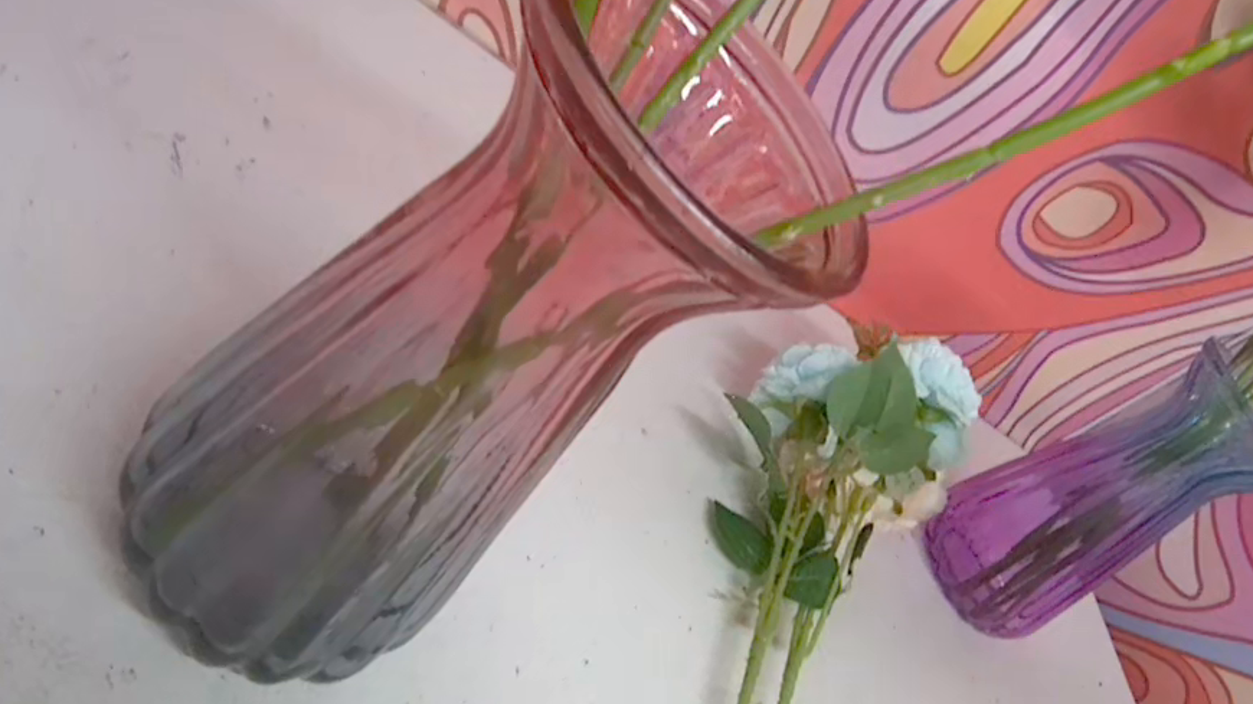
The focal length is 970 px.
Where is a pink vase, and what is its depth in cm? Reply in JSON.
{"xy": [330, 471], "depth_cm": 24.5}
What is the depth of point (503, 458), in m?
0.244
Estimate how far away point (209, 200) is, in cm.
37.7
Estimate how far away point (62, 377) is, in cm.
30.0
